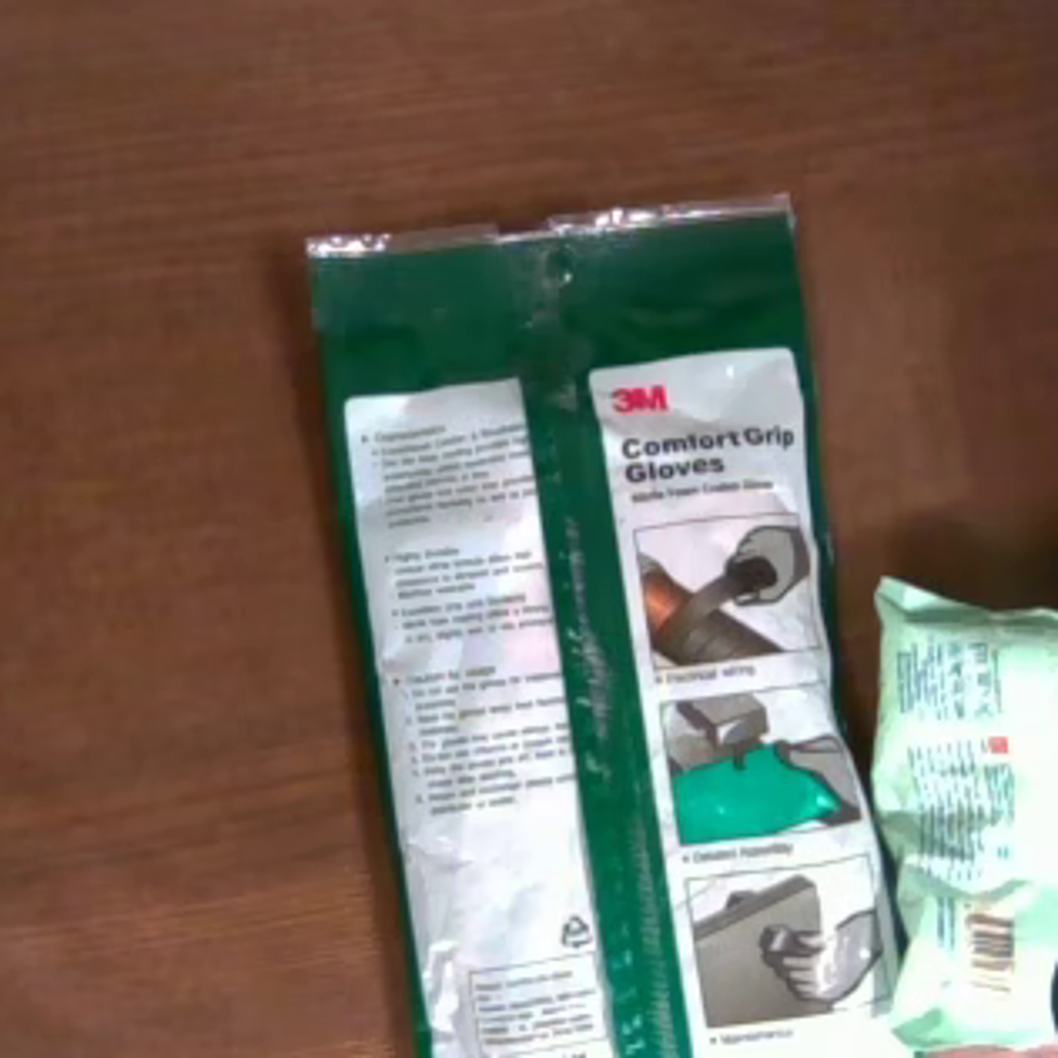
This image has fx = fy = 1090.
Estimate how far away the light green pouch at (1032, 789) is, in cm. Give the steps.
Physical span ≈ 11.3 cm
Edge pixels: (1027, 1045), (1036, 610)
Span in the image = sqrt((1036 - 1027)^2 + (1045 - 610)^2) = 435 px
Distance = focal length * physical span / span in the image = 1090 * 11.3 / 435 = 28.3 cm
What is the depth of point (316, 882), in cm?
30.2
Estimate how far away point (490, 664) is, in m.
0.297
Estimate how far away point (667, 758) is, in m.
0.292
